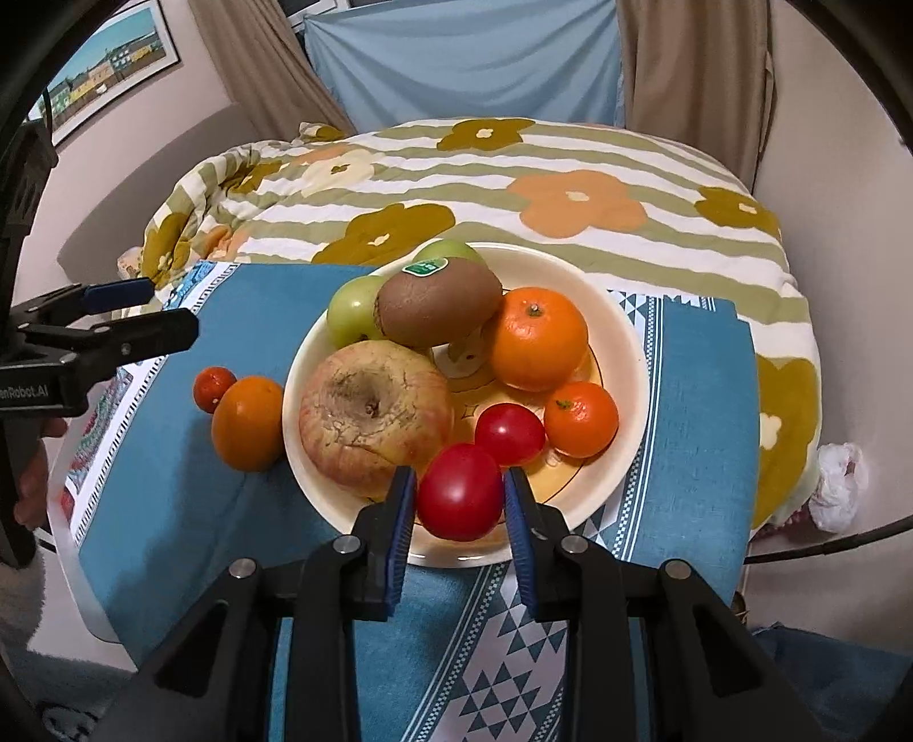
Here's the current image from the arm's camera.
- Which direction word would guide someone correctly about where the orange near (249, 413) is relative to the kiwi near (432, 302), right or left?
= left
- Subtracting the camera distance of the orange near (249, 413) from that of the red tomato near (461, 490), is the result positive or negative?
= negative
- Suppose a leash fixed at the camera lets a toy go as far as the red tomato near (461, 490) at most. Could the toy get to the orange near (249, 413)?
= no
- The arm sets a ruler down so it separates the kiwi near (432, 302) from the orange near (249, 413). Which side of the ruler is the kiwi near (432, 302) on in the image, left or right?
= right
